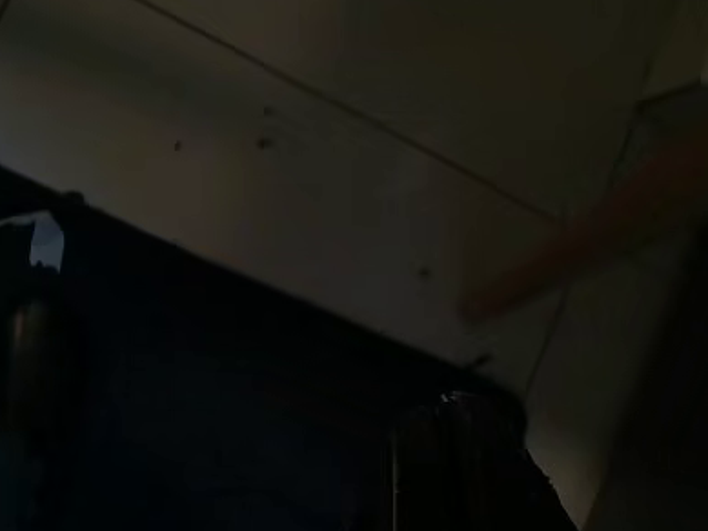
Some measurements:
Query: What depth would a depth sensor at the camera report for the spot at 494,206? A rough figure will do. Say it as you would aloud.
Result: six hundred sixty-seven millimetres
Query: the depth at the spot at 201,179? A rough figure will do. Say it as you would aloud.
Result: six hundred twenty-four millimetres
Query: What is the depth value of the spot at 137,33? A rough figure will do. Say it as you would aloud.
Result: six hundred sixteen millimetres
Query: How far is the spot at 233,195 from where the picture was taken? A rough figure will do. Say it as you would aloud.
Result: six hundred twenty-eight millimetres
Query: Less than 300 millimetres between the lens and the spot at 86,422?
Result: no
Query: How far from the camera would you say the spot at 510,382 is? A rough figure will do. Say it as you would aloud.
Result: six hundred sixty-five millimetres
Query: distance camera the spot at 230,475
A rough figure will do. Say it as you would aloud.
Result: six hundred thirteen millimetres
